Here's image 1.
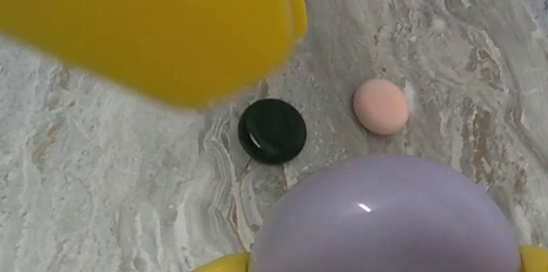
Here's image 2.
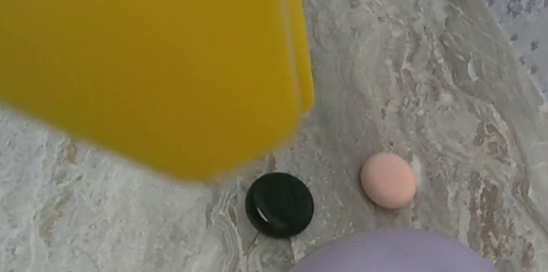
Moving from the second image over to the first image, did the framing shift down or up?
down

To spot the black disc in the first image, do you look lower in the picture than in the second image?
no

